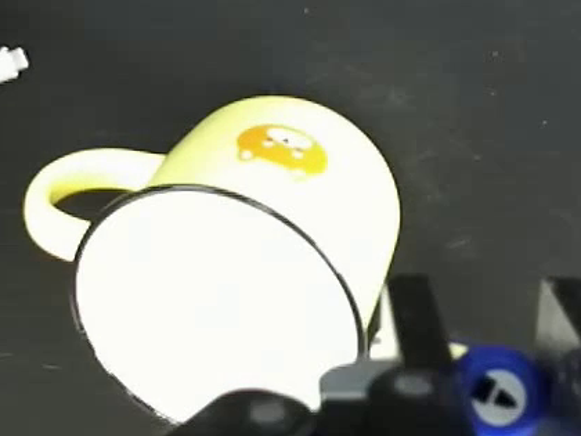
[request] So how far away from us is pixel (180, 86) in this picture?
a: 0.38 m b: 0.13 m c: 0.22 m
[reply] a
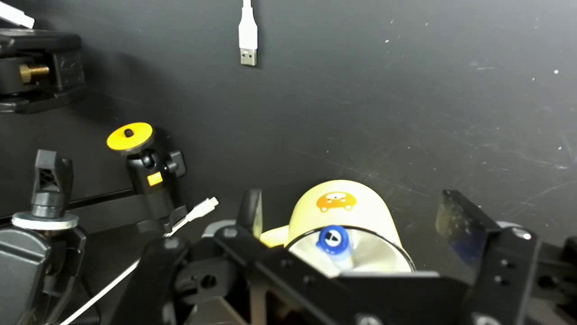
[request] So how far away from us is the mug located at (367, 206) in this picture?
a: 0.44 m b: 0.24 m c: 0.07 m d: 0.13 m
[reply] b
